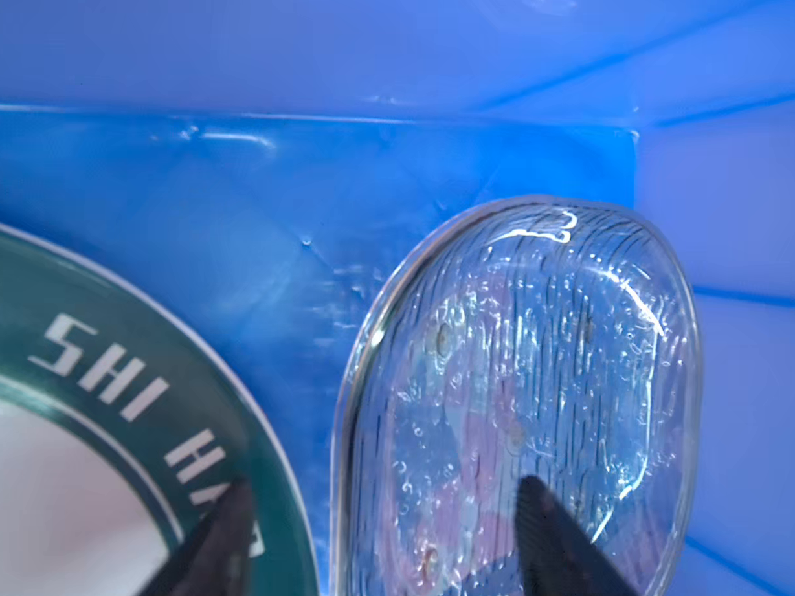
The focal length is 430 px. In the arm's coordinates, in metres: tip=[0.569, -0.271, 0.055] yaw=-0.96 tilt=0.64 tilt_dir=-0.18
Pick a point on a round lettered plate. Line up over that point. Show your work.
Round lettered plate: pixel (14, 430)
Where the gripper would land: (333, 442)
Offset right in the picture ~ -0.066 m
Offset up in the picture ~ 0.019 m
Picture right, in the arm's axes = (cos(yaw), sin(yaw)) = (cos(-0.96), sin(-0.96)) = (0.574, -0.819)
Picture up, in the arm's axes = (-sin(yaw), cos(yaw)) = (0.819, 0.574)
Move = offset right * picture right + offset up * picture up = -0.066 * (0.574, -0.819) + 0.019 * (0.819, 0.574) = (-0.022, 0.065) m
New position = tip + move = (0.569, -0.271) + (-0.022, 0.065) = (0.547, -0.206) m
Length of the move = sqrt((-0.022)**2 + 0.065**2) = 0.069 m
Lined up already (within 0.02 m)? 0.069 >= 0.02, so no
